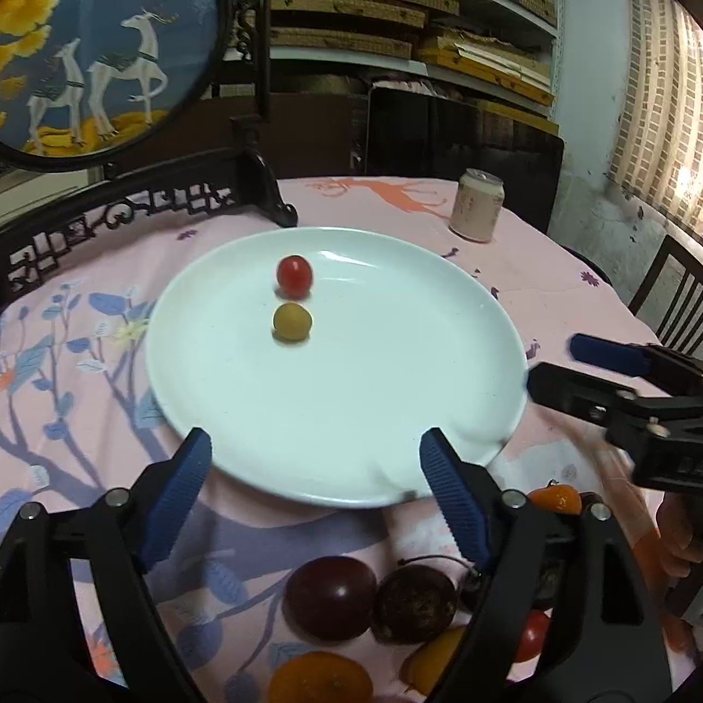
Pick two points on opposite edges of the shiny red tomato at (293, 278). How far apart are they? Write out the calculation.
Physical size ≈ 2.9 cm
Opposite edges: (276, 278), (313, 278)
Apparent size = 313 - 276 = 37 px
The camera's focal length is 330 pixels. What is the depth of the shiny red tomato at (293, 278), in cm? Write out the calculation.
Distance from the camera = focal length · physical size / apparent size = 330 · 2.9 / 37 = 25.9 cm
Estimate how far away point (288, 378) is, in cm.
21.0
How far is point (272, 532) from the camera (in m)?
0.14
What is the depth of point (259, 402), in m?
0.20
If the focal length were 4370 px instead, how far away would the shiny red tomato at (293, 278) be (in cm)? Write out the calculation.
Distance from the camera = focal length · physical size / apparent size = 4370 · 2.9 / 37 = 342.5 cm
